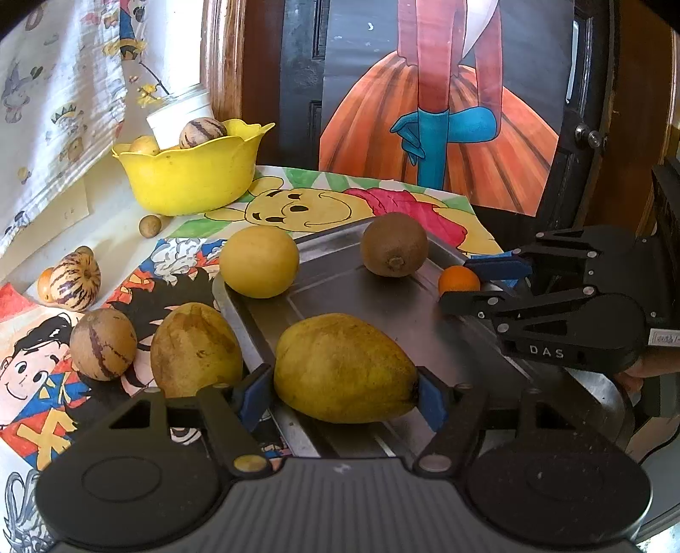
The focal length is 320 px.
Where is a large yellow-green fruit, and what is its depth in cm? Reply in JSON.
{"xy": [344, 367], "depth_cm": 13.1}
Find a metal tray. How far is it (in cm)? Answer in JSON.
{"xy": [335, 290], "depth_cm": 25.4}
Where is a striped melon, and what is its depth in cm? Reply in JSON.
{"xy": [75, 280], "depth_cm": 18.6}
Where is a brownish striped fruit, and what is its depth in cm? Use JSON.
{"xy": [104, 343], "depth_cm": 14.7}
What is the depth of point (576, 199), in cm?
68.6
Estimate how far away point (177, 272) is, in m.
0.263
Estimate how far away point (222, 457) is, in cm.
6.0
